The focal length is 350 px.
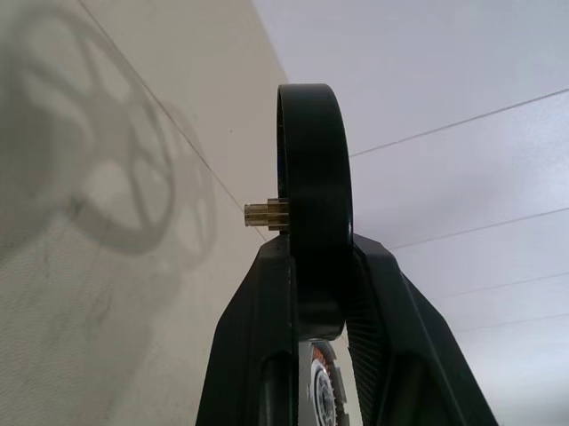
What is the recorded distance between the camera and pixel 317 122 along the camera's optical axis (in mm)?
86

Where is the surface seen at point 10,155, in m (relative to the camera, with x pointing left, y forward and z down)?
(0.112, 0.140, -0.024)

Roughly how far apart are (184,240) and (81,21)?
0.139m

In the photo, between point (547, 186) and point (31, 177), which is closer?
point (31, 177)

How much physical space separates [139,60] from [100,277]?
146 mm

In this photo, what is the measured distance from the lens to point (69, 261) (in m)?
0.154

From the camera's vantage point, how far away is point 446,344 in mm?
63

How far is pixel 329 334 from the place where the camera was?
0.089 metres

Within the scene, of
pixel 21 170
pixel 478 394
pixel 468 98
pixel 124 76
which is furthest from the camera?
pixel 468 98

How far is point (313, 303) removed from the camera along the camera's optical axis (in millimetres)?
83

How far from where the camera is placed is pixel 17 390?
0.125 m

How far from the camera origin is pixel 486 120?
572 mm

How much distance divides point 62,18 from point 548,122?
0.668 meters

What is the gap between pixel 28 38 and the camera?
15.7 centimetres

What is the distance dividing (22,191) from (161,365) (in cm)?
11.1

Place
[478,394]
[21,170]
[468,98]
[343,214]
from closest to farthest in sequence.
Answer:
[478,394] < [343,214] < [21,170] < [468,98]

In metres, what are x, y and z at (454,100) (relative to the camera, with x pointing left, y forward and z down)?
(-0.272, 0.556, -0.184)

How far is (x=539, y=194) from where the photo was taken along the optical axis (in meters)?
0.657

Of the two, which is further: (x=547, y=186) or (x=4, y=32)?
(x=547, y=186)

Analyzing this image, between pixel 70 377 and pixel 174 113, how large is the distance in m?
0.181

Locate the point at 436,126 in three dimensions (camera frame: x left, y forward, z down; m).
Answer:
(-0.256, 0.589, -0.151)

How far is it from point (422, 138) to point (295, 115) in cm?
58.1
